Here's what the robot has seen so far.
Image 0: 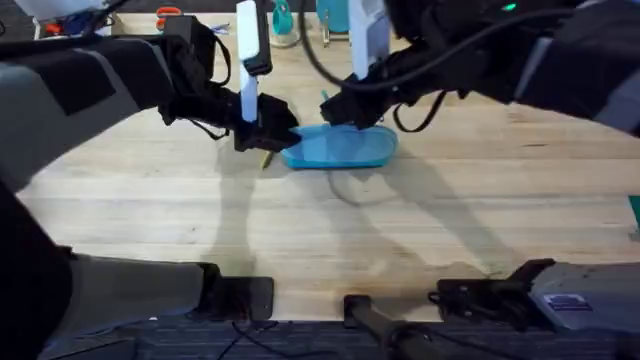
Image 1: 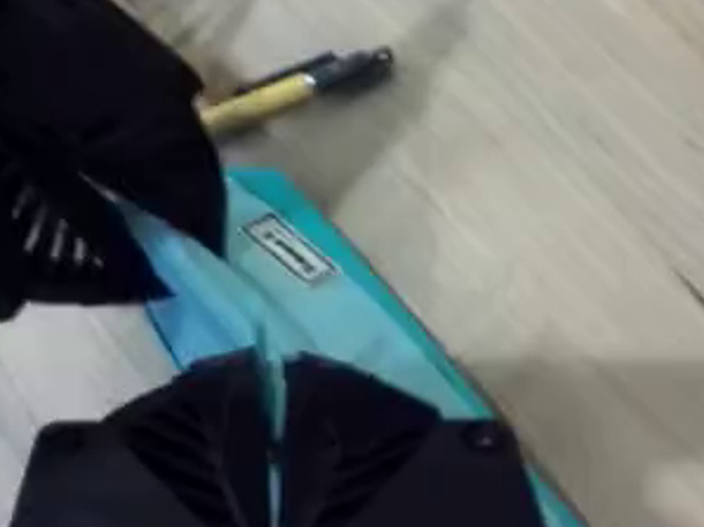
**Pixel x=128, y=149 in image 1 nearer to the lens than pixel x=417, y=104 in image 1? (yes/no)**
yes

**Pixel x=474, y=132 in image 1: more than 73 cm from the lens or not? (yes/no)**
no

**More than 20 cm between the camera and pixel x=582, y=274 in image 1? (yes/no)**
yes

